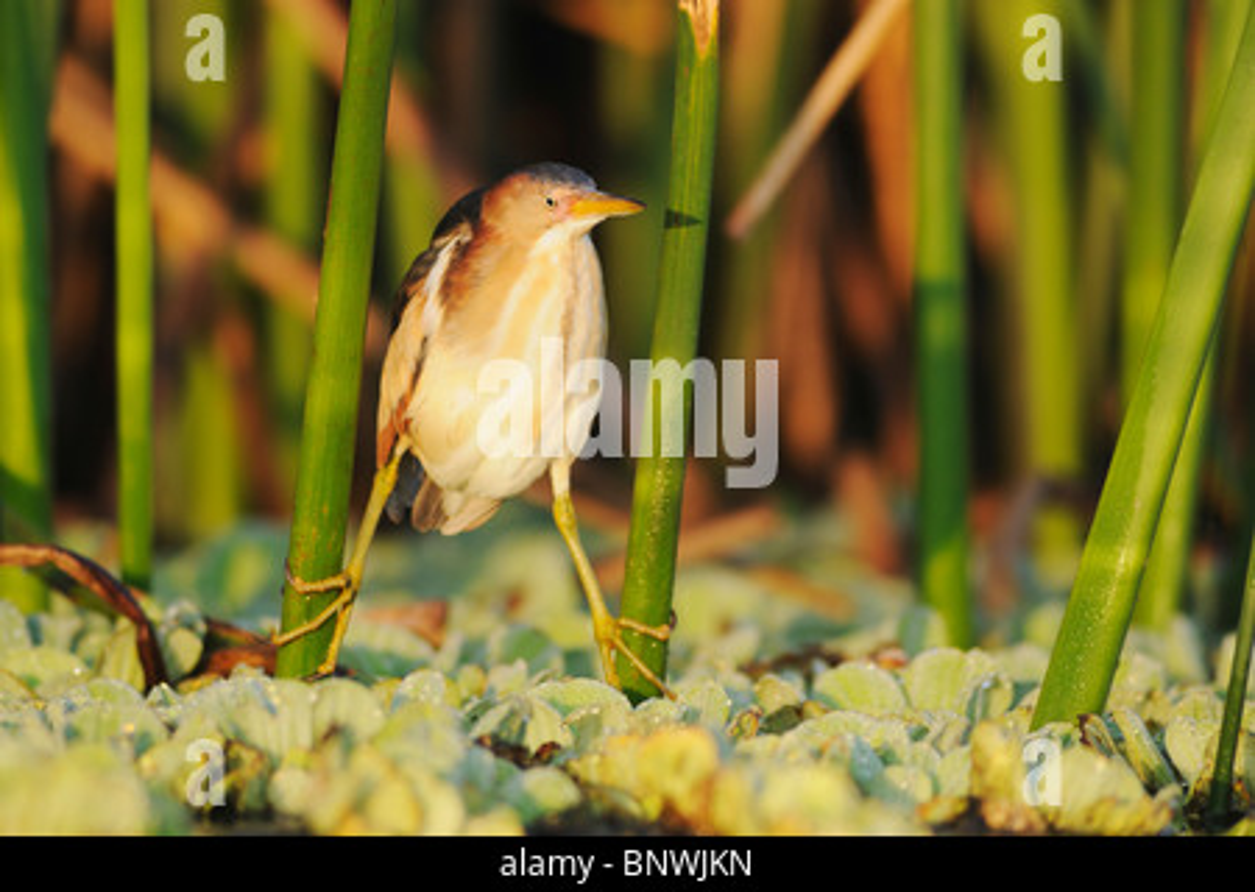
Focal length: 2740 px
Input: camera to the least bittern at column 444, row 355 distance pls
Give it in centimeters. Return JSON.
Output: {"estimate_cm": 104.6}
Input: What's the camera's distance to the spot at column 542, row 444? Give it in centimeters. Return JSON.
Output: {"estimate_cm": 103.4}
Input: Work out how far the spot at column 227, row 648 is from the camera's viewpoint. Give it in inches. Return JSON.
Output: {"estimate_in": 46.0}
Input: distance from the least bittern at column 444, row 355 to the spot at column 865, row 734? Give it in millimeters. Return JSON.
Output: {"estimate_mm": 215}
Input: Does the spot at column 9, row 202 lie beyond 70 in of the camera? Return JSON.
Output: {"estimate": false}
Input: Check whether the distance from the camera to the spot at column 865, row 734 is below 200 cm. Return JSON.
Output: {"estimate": true}
